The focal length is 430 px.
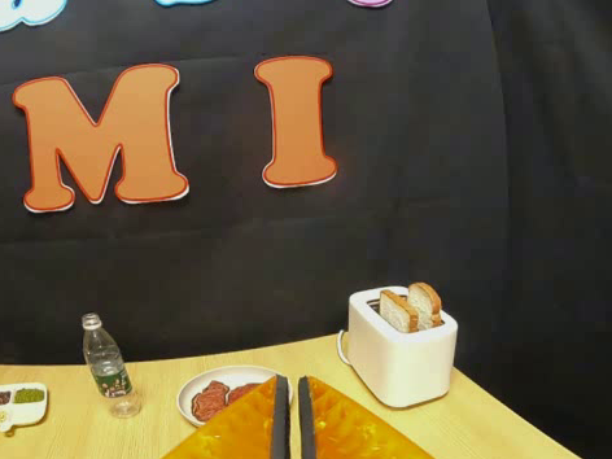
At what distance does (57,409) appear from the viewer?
2.051 feet

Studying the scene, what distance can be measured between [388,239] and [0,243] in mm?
903

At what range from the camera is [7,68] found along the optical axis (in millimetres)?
660

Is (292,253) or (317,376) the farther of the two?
(292,253)

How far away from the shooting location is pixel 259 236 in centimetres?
88.7

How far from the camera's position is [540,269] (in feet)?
2.988

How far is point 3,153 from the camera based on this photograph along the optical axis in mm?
704

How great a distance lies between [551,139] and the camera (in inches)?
33.00

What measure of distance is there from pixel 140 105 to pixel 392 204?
1.988 feet

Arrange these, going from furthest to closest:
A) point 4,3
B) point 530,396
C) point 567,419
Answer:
point 530,396, point 567,419, point 4,3

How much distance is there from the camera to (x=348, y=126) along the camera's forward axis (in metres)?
0.878

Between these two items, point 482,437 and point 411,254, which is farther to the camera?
point 411,254

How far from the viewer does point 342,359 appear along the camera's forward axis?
0.789 metres

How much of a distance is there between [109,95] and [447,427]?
915 millimetres

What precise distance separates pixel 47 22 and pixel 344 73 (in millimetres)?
685

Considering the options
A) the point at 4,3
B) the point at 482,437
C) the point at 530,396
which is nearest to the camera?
the point at 482,437

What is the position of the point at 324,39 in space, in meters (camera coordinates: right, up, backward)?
(0.045, 0.470, -0.821)

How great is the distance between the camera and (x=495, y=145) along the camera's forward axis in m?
0.974

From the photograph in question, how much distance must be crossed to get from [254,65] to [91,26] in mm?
377

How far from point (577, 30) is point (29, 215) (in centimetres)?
132.5

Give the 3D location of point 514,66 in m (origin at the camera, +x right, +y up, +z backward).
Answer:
(0.545, 0.462, -0.896)

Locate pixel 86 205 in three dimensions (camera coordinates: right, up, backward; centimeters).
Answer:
(-46.1, 5.0, -78.3)
